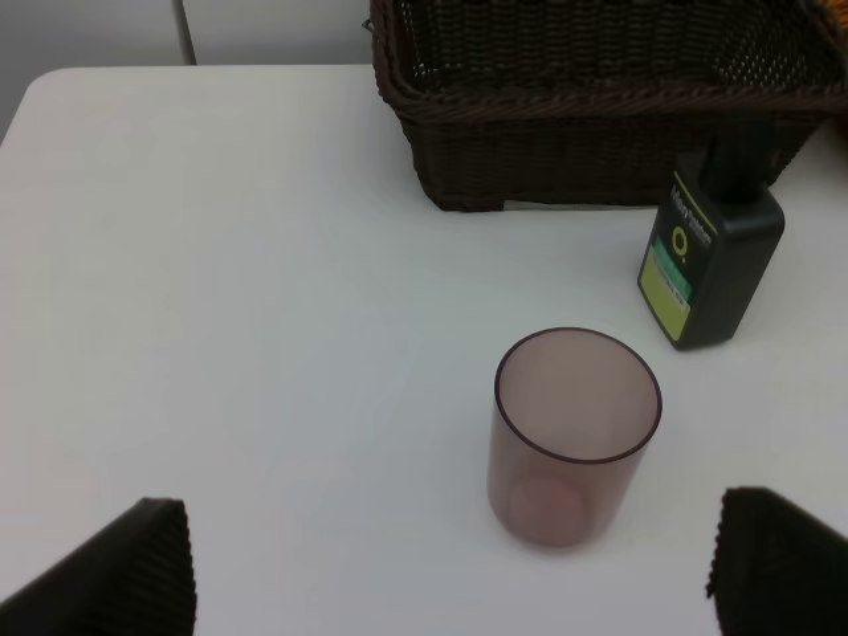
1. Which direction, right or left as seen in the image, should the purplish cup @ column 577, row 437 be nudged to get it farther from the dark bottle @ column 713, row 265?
Left
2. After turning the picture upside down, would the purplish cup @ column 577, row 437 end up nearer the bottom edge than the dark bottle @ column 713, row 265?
No
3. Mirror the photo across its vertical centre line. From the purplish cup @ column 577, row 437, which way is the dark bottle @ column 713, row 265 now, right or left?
Left
